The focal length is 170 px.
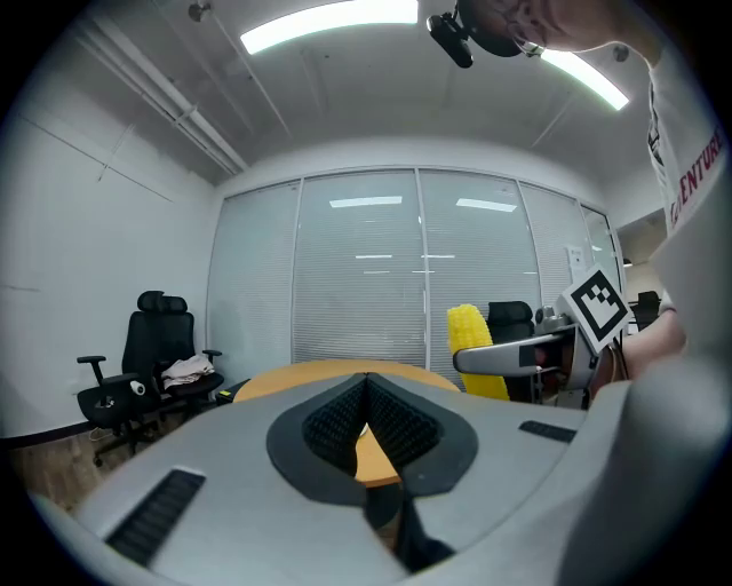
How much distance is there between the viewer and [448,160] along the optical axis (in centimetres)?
129.9

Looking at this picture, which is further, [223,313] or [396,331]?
[223,313]

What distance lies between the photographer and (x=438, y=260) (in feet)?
4.027

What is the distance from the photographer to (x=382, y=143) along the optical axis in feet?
4.545

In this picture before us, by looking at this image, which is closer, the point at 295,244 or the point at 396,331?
the point at 396,331

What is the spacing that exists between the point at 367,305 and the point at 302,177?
1342 millimetres

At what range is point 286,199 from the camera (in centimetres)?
144.1

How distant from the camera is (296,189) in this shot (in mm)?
1440

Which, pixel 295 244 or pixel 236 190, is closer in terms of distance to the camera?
pixel 295 244

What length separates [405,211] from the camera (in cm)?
129.8

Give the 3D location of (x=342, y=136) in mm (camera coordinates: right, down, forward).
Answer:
(-233, -1609, 1442)

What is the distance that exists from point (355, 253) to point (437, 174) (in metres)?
1.036

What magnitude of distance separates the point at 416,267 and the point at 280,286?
1.105 m

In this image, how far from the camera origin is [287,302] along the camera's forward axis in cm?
134.1

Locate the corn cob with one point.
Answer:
(468, 325)

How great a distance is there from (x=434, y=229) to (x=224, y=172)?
101.42 inches

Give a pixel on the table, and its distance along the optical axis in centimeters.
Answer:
(299,379), 80.5 centimeters

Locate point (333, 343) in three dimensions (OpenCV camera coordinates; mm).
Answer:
(-239, 404, 1263)

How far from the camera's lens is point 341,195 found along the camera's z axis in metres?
1.376
